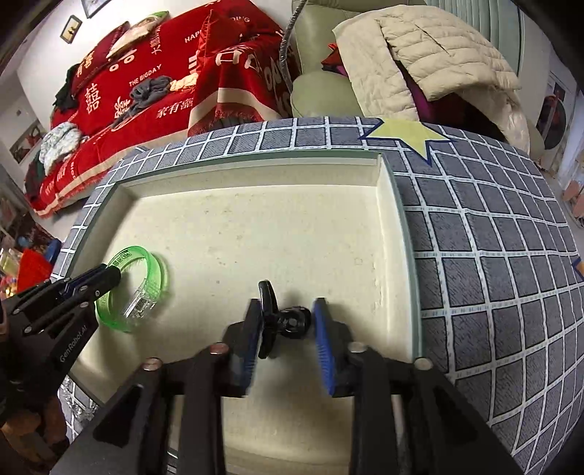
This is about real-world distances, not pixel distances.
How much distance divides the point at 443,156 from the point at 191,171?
26.8cm

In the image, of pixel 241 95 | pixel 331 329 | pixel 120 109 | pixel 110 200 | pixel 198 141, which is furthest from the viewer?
pixel 120 109

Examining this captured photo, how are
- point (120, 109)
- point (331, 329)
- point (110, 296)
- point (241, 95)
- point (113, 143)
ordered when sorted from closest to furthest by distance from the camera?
point (331, 329) → point (110, 296) → point (241, 95) → point (113, 143) → point (120, 109)

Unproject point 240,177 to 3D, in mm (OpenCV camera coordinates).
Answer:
(-41, -66, 193)

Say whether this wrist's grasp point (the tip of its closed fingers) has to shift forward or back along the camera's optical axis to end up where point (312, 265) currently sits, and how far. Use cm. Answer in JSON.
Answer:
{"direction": "forward", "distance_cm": 2.0}

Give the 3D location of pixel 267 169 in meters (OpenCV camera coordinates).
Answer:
(-0.016, -0.068, 0.183)

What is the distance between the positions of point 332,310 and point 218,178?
0.153 meters

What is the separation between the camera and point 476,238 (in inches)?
5.36

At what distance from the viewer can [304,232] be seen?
0.164m

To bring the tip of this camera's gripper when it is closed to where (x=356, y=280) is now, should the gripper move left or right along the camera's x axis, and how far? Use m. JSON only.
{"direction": "right", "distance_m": 0.044}

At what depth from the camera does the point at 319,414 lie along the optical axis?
0.327 feet

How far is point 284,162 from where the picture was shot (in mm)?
174

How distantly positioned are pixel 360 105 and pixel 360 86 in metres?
0.063

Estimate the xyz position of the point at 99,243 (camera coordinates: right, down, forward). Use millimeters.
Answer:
(-212, -7, 191)

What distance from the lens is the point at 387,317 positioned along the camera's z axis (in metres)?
0.122

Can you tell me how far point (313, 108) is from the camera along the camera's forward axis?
0.420m

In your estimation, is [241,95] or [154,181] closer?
[154,181]

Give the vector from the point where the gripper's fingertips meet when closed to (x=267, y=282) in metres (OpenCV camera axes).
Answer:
(-0.012, -0.017, 0.003)

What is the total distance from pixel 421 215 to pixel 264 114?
0.692 m

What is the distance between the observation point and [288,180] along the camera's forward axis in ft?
0.619

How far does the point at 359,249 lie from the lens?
15.1 cm

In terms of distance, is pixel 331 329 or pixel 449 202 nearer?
pixel 331 329

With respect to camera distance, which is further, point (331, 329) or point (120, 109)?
point (120, 109)

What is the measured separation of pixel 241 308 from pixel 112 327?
0.113 metres

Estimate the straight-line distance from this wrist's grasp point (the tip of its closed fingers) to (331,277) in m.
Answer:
0.037

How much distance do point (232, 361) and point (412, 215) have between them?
0.163m

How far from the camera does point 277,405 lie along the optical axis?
10.6 cm
